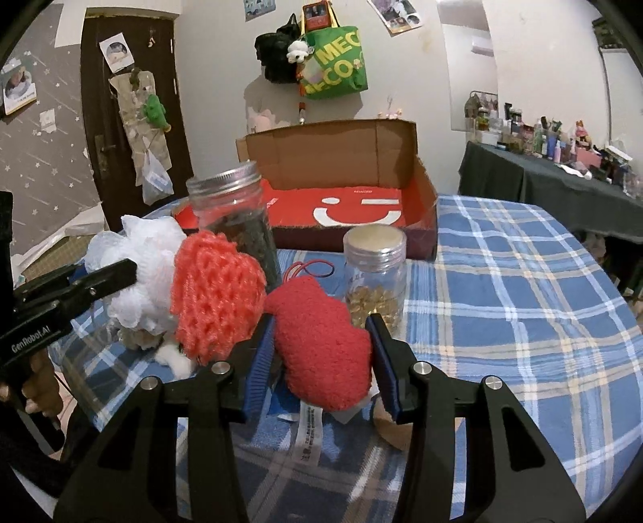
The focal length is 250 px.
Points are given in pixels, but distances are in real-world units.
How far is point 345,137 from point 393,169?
0.370ft

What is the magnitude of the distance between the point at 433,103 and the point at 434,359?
4.392 ft

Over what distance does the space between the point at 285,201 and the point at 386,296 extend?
0.353 metres

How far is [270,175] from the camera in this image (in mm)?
523

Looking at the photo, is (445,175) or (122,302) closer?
(122,302)

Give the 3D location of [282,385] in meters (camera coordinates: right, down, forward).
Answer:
(-0.023, 0.081, 0.140)

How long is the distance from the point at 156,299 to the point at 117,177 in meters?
1.445

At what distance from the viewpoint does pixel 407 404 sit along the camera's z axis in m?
0.063

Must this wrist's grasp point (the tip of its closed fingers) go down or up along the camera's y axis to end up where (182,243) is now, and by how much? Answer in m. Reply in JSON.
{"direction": "up", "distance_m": 0.044}

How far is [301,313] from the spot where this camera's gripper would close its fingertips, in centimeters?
2.3

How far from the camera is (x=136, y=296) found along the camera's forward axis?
13.5 cm

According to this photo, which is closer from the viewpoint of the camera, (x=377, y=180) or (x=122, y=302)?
(x=122, y=302)

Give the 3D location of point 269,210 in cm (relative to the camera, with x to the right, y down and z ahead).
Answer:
(-9.1, -8.4, 43.6)

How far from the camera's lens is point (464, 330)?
6.52 inches

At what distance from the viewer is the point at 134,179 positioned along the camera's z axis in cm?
114.4

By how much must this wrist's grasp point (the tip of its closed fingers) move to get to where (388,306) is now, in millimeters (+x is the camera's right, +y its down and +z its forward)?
(45, -3, 31)

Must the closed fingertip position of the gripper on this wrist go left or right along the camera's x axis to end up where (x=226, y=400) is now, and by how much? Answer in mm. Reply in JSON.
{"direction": "left", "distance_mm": 30}

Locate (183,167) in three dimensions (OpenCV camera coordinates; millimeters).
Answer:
(-995, -647, 1534)

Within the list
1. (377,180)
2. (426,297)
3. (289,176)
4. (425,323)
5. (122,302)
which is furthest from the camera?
(289,176)

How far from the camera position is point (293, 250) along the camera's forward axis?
0.922 ft

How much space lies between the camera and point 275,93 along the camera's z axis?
3.986ft

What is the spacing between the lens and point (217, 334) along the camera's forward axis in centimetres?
12.0

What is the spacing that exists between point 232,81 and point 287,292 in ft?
5.429

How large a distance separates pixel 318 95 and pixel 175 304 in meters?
1.258

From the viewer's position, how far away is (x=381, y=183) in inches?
18.43

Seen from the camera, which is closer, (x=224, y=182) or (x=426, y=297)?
(x=224, y=182)

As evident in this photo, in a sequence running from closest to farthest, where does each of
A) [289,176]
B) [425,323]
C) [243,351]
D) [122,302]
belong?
[243,351], [122,302], [425,323], [289,176]
